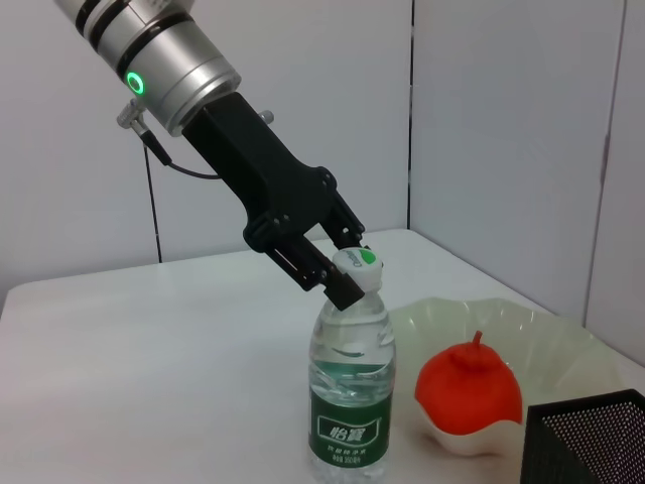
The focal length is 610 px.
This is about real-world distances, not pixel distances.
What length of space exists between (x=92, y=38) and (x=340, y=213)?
0.592ft

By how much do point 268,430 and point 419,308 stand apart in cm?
19.3

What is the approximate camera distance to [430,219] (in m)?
0.944

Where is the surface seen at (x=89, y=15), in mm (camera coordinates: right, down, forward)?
(-134, -127, 344)

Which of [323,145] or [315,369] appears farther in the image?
[323,145]

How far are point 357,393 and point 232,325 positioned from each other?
31.4 cm

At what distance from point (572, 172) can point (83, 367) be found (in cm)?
54.0

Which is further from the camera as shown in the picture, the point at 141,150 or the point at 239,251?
the point at 239,251

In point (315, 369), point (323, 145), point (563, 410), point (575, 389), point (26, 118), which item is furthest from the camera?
point (323, 145)

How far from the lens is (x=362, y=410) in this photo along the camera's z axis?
41.5cm

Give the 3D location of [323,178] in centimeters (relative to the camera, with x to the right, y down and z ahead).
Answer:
(-0.4, -4.1, 38.2)

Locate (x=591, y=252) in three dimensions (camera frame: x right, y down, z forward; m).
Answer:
(0.270, 0.009, 0.636)

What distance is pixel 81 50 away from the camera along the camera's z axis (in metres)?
0.775

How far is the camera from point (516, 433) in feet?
1.380

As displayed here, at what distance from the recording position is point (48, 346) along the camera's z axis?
2.166 ft

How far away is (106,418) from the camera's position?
21.03 inches

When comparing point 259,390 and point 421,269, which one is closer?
point 259,390

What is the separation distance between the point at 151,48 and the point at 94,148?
519mm

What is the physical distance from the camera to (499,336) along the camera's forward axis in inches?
23.51

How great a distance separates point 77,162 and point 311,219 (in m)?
0.561

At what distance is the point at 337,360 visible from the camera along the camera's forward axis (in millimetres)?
407

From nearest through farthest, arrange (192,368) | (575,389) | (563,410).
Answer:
1. (563,410)
2. (575,389)
3. (192,368)

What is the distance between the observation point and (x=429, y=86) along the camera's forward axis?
88.9 cm
